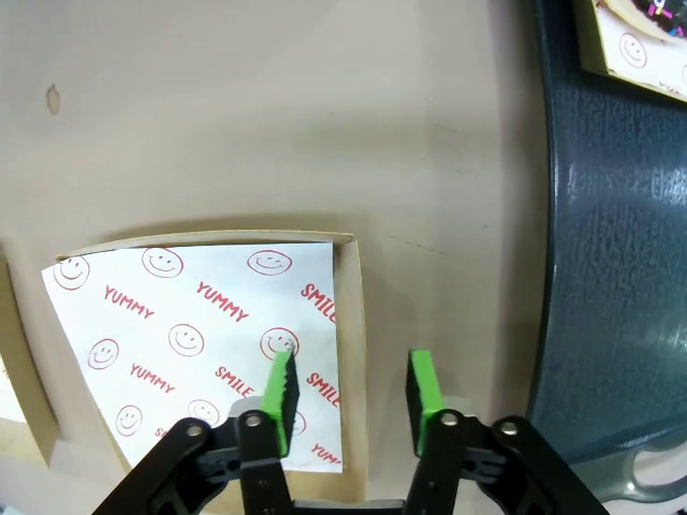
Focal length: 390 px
[request] Checking: how far is the empty box at <350, 311> from my camera right now?
A: 0.075 m B: 0.171 m C: 0.113 m D: 0.258 m
[reply] B: 0.171 m
[request] Seen from the camera, which is farther off, the spot at <217, 279> or the spot at <339, 449>?
A: the spot at <217, 279> B: the spot at <339, 449>
[reply] B: the spot at <339, 449>
[request] How far is the spot at <346, 388> from me, looking through this camera?
A: 0.181 m B: 0.388 m
[reply] A: 0.181 m
[request] i need the depth for the spot at <151, 309>
A: 0.815 m B: 0.474 m C: 0.160 m D: 0.276 m
[reply] C: 0.160 m
